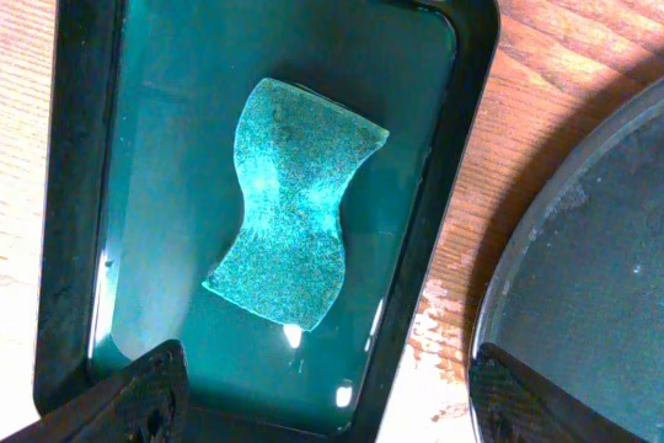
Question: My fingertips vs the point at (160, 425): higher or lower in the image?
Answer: higher

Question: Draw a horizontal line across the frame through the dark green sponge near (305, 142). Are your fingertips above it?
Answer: no

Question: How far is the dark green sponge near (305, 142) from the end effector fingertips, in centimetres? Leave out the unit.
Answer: 13

